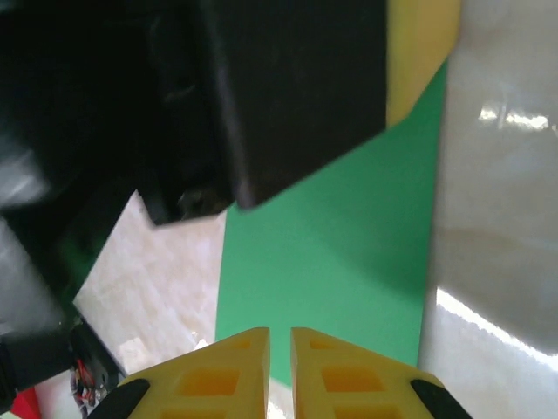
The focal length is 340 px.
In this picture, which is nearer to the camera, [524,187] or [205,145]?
[205,145]

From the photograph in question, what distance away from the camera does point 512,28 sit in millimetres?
81

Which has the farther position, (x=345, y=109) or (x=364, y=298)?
(x=364, y=298)

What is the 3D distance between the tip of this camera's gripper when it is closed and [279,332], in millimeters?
67

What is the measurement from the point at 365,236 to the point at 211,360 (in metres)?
0.07

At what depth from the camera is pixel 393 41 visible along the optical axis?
61 mm

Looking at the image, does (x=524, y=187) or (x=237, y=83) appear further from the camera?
(x=524, y=187)

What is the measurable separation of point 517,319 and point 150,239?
200 mm

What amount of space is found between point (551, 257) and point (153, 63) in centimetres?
9.9

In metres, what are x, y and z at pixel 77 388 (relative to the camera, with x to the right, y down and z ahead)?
(-0.230, 0.199, 0.386)

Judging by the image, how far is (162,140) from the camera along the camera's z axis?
0.198ft

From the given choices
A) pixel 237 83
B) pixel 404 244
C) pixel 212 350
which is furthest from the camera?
pixel 404 244

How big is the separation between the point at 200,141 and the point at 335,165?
68 millimetres

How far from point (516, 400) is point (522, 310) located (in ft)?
0.09

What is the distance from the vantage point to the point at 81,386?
36.8 centimetres

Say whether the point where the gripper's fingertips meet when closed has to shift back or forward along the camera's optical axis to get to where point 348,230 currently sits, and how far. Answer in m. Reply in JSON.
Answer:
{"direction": "forward", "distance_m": 0.029}

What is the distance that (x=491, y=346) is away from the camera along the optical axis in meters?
0.10

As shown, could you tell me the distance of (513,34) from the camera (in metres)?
0.08

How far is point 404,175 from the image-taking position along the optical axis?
105 millimetres

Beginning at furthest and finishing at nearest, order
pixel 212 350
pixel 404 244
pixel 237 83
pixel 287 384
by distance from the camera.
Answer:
pixel 287 384 → pixel 404 244 → pixel 212 350 → pixel 237 83

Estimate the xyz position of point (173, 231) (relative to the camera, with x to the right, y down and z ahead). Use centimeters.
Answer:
(-6.3, 1.1, 20.3)

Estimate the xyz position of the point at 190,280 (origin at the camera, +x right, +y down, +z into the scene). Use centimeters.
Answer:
(-5.2, 4.0, 20.2)

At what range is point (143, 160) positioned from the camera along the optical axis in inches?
2.43

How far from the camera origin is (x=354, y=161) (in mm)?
116

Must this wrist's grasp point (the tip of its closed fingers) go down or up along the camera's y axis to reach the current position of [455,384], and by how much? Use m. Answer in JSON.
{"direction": "down", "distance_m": 0.019}

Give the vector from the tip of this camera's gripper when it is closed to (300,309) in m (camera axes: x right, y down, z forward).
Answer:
(0.008, 0.006, 0.053)

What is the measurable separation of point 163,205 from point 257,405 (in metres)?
0.04
